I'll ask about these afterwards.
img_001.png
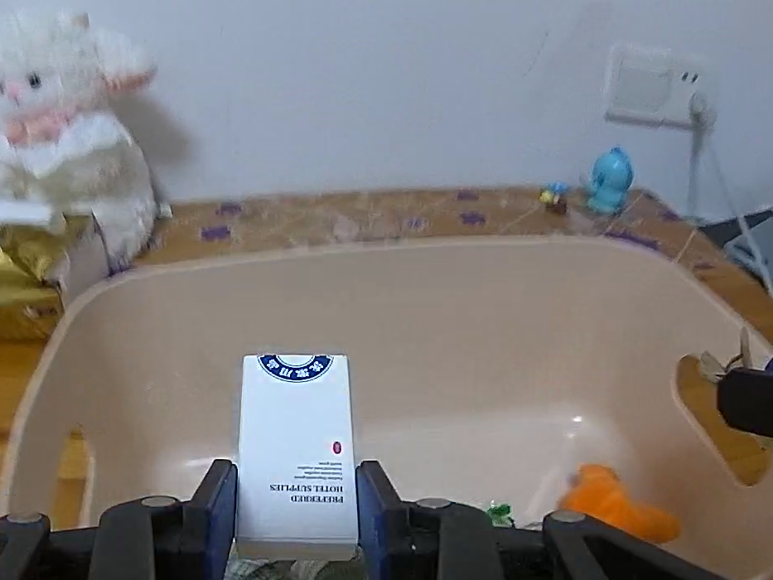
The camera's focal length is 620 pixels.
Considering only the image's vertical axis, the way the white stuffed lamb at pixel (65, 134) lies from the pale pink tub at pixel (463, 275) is up.
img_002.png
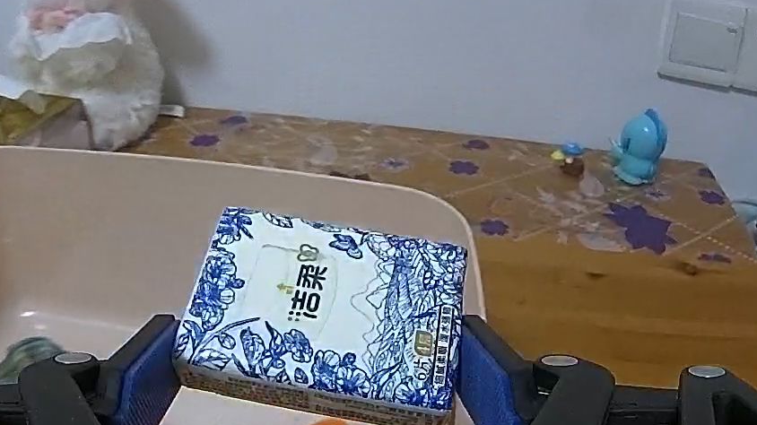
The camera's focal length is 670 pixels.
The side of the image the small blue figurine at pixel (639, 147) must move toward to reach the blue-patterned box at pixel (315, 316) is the left.
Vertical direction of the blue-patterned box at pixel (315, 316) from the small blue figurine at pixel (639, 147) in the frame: down
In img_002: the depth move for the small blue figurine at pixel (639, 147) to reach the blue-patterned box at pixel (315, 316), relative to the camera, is closer
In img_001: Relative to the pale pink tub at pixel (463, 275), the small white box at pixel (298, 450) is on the left in the image.
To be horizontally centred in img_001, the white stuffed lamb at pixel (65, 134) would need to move right.
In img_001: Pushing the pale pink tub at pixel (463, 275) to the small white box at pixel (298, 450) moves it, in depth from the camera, closer
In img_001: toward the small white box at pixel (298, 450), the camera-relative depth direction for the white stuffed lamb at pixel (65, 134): closer
